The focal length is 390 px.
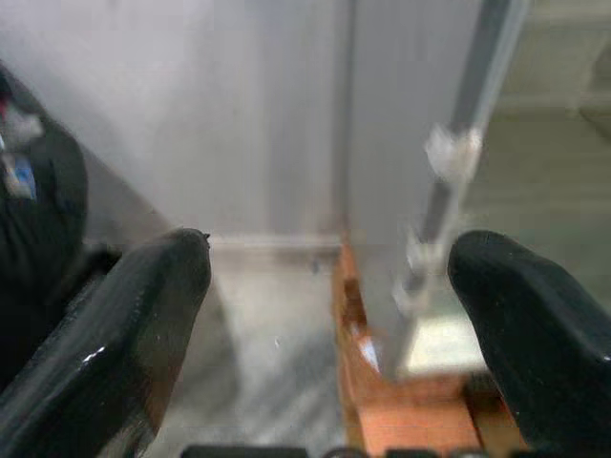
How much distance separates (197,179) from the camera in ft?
2.909

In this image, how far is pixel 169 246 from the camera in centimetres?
8.0

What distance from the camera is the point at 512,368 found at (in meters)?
0.078

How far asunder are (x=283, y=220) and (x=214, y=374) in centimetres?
38.7

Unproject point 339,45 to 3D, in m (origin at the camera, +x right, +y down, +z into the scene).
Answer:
(0.054, -0.326, 0.688)

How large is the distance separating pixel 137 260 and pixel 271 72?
714 mm

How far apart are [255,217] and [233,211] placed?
55mm

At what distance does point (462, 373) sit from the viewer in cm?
62.9

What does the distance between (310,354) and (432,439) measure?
1.000ft

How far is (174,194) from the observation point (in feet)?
2.994

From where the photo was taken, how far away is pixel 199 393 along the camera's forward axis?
2.728 ft

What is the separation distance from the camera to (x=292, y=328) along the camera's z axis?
0.934 m

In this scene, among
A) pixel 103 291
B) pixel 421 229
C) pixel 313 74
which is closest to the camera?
pixel 103 291

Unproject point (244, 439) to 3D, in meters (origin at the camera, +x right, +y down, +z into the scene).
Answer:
(-0.126, 0.414, 0.769)

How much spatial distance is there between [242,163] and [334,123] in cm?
22.1

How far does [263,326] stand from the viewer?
937 mm

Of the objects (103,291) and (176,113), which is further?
(176,113)

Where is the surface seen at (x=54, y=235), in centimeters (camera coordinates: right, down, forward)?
(-34.4, 0.7, 52.7)

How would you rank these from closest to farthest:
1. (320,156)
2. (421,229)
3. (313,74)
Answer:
(421,229) → (313,74) → (320,156)

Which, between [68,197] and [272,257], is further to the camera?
[272,257]

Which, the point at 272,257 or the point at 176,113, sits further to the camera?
the point at 272,257

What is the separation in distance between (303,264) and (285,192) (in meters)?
0.240

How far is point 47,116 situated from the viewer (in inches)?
29.64
